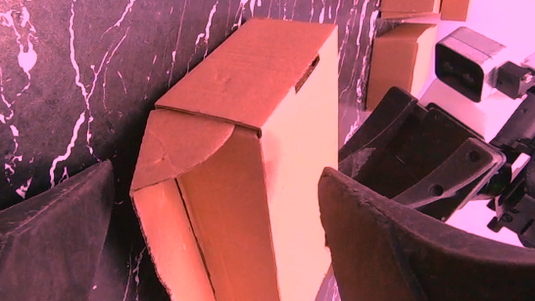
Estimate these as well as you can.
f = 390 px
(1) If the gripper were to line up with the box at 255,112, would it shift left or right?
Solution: Right
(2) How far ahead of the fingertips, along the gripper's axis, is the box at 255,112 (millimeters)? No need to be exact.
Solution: 16mm
